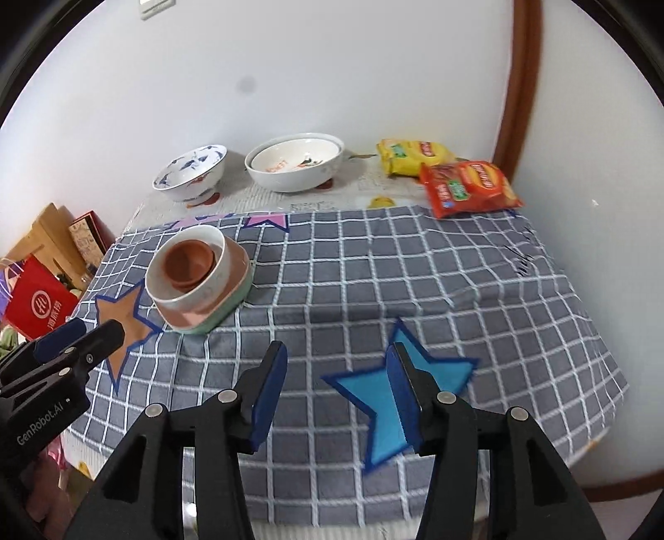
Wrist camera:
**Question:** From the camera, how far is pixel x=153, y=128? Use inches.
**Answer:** approx. 16.8 inches

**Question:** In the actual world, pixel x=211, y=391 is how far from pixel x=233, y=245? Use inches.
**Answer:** approx. 7.3 inches

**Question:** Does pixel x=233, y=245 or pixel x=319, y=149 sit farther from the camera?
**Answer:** pixel x=319, y=149

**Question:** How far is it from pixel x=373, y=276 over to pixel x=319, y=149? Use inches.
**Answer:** approx. 13.4 inches

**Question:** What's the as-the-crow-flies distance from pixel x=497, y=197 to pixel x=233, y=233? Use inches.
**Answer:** approx. 18.5 inches

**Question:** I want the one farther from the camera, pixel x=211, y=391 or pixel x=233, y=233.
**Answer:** pixel x=233, y=233

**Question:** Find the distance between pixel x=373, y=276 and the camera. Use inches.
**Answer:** approx. 13.3 inches

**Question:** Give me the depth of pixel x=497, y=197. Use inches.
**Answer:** approx. 15.0 inches

